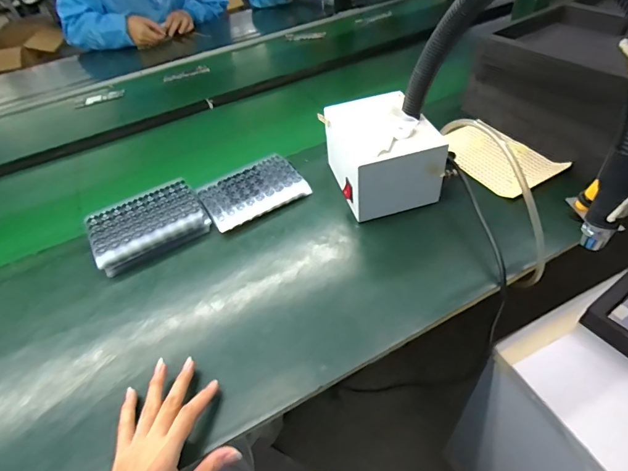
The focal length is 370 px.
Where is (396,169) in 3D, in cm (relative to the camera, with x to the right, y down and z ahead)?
(10.8, -8.6, 48.4)

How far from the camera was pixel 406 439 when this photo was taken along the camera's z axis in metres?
0.939

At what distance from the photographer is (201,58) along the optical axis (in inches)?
42.15

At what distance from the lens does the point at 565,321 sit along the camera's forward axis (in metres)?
0.538

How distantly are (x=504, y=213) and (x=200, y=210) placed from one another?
1.466 ft

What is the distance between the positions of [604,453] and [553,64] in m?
0.516

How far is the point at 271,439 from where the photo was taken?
2.548 ft

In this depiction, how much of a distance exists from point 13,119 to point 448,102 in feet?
3.434

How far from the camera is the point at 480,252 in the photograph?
1.660ft

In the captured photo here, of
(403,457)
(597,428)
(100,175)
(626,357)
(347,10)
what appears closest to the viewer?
(597,428)

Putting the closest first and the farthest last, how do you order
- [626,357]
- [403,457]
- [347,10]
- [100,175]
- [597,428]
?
[597,428] < [626,357] < [100,175] < [403,457] < [347,10]

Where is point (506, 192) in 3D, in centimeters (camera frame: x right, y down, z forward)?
(28.7, -6.5, 55.6)

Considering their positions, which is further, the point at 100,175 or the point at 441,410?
the point at 441,410

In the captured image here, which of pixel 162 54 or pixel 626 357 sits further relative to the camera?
pixel 162 54

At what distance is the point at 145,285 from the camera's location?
0.516m

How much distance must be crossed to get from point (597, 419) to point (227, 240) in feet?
1.718

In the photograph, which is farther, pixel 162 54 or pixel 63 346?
pixel 162 54

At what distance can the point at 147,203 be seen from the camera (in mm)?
561

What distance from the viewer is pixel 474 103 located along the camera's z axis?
0.682 metres

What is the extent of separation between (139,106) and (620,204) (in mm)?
1006

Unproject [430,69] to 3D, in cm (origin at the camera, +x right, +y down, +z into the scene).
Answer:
(14.6, -20.8, 46.7)

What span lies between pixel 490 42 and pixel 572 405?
0.536 meters

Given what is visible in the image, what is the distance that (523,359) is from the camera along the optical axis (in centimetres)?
51.2
